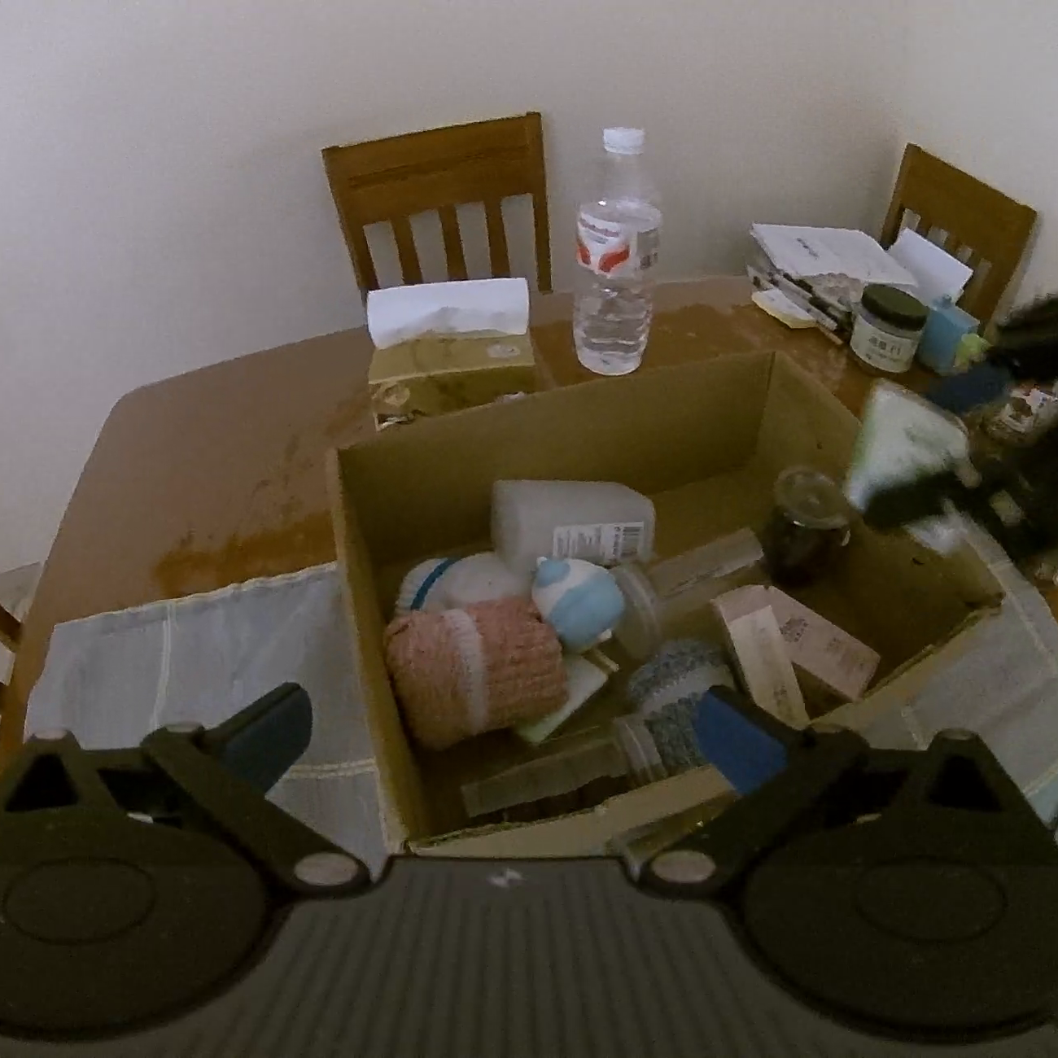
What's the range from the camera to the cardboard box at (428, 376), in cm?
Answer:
45.0
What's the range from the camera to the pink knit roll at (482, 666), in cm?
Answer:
27.0
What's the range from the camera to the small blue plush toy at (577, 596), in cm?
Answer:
29.5
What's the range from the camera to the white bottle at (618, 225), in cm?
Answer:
41.3
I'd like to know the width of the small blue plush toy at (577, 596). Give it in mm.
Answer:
40
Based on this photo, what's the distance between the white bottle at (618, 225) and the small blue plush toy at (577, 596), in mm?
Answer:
300
